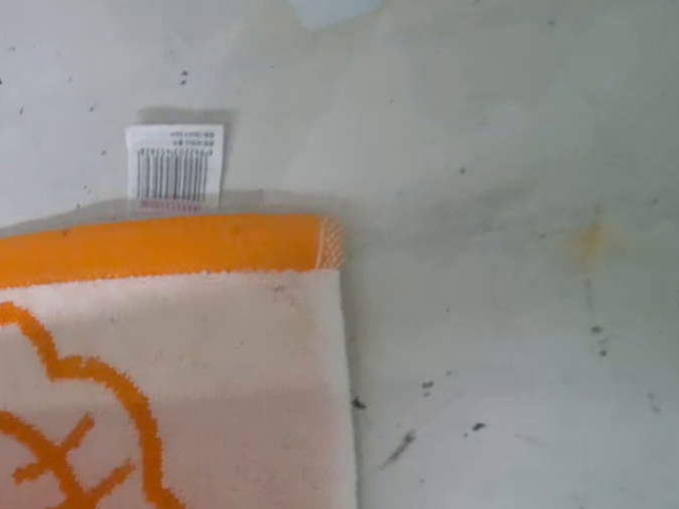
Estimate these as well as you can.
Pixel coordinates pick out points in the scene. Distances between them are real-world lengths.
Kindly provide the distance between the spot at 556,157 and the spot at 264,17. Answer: 0.083 metres
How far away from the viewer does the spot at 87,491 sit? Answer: 0.185 metres
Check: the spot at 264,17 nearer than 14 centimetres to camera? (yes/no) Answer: No
